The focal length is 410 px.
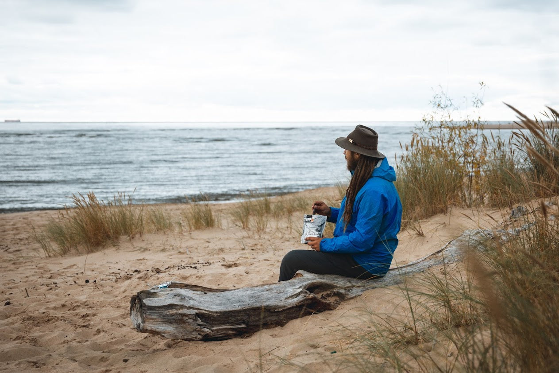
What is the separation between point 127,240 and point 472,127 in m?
6.74

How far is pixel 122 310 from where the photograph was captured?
4.43 m

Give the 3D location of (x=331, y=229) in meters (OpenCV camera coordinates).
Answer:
(0.85, 0.70, 6.69)

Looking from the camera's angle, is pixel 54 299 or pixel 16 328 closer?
pixel 16 328

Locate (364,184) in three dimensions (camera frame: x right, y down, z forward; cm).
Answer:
(77, -2, 369)

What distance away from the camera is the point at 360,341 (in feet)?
8.36

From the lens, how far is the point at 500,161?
6.41 metres

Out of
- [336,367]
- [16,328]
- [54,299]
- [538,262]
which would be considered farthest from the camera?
[54,299]

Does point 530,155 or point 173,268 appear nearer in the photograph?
point 530,155

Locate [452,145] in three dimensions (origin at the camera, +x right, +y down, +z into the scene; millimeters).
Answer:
(3182, -746, 7535)

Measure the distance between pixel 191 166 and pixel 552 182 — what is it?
2115cm

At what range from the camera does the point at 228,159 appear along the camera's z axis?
2898 cm

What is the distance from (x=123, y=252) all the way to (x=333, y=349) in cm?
508

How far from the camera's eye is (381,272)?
3.83 metres

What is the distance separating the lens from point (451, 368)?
6.77 ft

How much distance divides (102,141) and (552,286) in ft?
168

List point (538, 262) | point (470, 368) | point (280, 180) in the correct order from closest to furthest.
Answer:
point (538, 262), point (470, 368), point (280, 180)

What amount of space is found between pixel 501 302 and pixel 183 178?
1887cm

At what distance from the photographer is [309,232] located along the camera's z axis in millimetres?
3914

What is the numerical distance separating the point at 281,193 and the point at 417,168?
8468 millimetres

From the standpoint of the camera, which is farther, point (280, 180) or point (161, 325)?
point (280, 180)

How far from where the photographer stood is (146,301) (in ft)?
10.8

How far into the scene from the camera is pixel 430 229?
18.9ft
